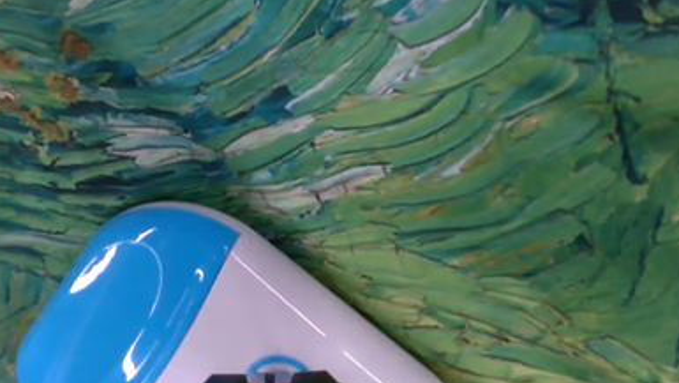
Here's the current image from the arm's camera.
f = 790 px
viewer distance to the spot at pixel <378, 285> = 286 mm
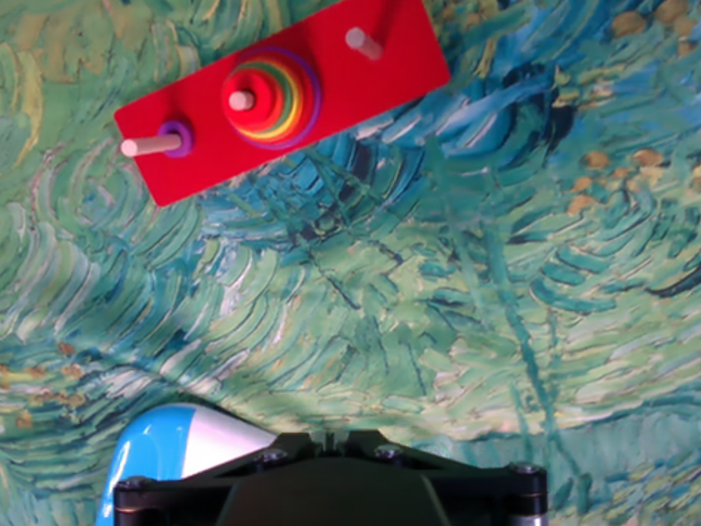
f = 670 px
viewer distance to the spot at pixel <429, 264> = 383 mm
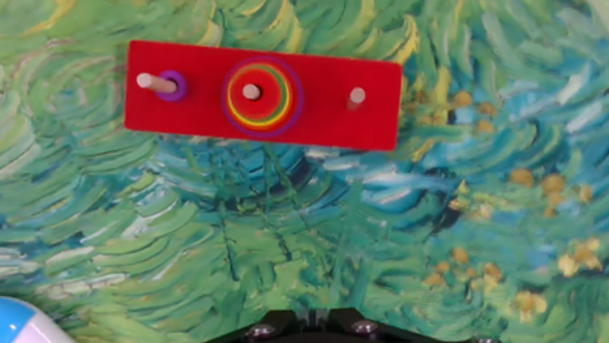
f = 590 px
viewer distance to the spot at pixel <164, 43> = 389 mm
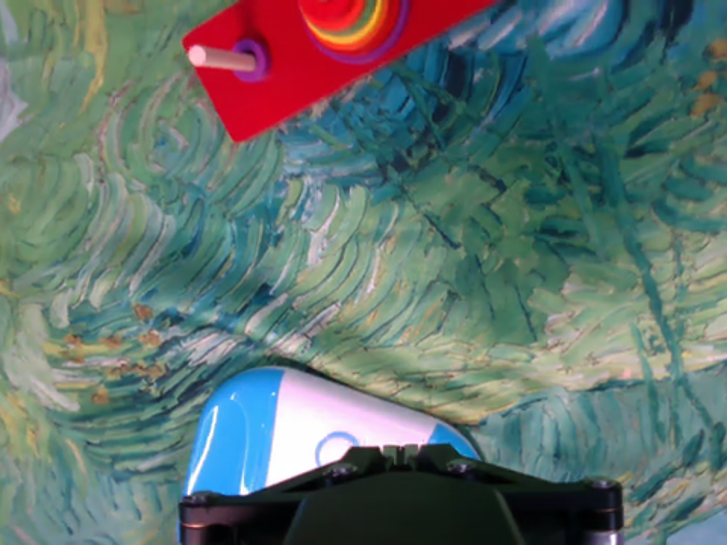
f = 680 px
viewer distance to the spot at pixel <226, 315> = 420 mm
